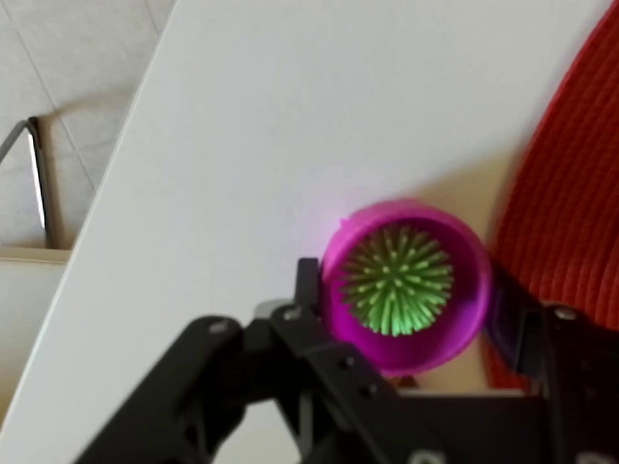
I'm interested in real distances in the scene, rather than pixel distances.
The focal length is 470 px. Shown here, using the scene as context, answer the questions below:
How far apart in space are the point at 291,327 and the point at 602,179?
125 mm

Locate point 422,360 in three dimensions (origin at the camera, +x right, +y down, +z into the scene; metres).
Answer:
(0.038, 0.043, 0.158)

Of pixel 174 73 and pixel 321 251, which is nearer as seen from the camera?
pixel 174 73

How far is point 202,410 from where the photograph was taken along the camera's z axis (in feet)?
0.31

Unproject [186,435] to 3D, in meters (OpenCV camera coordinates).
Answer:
(-0.022, 0.037, 0.086)

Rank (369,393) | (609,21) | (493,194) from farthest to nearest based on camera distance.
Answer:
(493,194) > (609,21) > (369,393)

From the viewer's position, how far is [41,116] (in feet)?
2.98

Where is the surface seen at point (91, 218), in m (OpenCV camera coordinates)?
(-0.079, -0.005, 0.173)

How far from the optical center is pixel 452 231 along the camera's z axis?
0.15 metres

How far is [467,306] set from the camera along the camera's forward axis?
0.16 meters

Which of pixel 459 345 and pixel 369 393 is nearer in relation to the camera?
pixel 369 393

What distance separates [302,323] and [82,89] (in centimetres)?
92.3

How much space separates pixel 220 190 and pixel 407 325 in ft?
0.26

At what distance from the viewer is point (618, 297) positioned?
18.7 cm

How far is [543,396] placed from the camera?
94 millimetres

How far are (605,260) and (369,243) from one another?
0.10 m

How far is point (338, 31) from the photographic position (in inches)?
5.73

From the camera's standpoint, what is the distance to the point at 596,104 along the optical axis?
0.15 metres

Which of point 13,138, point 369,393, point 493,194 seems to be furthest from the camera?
point 13,138

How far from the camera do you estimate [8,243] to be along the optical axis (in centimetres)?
101.9

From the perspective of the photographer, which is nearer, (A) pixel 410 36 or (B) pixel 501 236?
(A) pixel 410 36

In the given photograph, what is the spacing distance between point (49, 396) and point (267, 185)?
0.14 metres
